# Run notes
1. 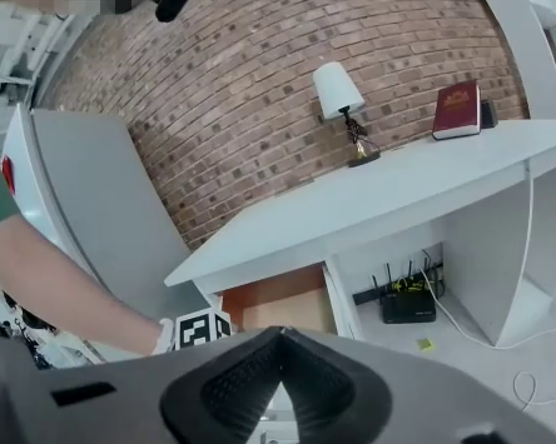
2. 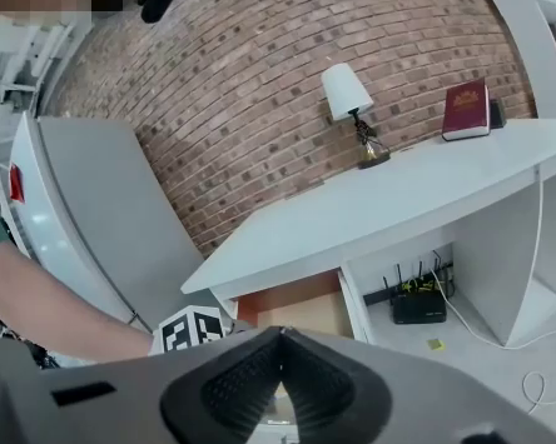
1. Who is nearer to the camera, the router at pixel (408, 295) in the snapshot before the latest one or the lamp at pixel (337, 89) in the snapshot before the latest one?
The lamp is the nearer one.
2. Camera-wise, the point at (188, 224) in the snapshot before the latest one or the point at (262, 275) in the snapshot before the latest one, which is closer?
The nearer one is the point at (262, 275) in the snapshot before the latest one.
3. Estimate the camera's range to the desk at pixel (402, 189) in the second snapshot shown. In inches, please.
It's about 13.1 inches away.
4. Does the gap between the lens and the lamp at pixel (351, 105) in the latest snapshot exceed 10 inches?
Yes.
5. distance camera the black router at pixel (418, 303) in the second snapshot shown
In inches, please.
Maybe 29.3 inches.
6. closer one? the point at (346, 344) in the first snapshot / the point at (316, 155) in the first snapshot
Going with the point at (346, 344) in the first snapshot.
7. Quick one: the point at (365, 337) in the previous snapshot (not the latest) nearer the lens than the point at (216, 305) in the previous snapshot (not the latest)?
No.
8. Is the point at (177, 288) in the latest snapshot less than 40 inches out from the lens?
Yes.
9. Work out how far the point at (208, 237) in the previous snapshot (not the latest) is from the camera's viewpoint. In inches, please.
Estimated at 39.8 inches.
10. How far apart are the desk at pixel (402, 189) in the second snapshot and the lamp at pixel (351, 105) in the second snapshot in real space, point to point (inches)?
15.5 inches or so.
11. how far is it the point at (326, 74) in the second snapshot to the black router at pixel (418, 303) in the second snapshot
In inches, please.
roughly 42.0 inches
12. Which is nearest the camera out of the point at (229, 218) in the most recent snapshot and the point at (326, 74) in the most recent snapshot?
I'd say the point at (326, 74) in the most recent snapshot.
